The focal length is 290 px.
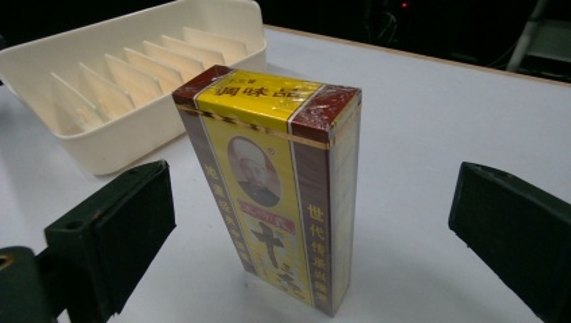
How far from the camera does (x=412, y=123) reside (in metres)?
0.272

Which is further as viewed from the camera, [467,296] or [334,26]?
[334,26]

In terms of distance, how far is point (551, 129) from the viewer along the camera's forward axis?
0.245 m

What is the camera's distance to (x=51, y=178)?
0.859 ft

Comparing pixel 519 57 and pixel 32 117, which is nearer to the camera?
pixel 32 117

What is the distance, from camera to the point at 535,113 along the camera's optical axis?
0.264 metres

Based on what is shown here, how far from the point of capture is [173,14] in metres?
0.352

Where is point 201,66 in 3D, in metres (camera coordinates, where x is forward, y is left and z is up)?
(0.278, 0.078, 0.092)

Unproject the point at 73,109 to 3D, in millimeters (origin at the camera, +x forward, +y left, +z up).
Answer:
(313, 227, 57)

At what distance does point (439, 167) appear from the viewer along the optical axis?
225mm

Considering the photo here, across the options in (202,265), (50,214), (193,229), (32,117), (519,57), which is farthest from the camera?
(519,57)

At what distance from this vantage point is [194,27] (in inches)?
14.75

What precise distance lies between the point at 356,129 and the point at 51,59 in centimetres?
33.3

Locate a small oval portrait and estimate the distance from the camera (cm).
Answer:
(270,182), 9.8 cm

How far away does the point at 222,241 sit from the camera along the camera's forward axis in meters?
0.193

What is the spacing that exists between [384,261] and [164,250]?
0.139m

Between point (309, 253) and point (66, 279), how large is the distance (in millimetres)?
79

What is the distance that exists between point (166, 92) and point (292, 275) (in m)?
0.232
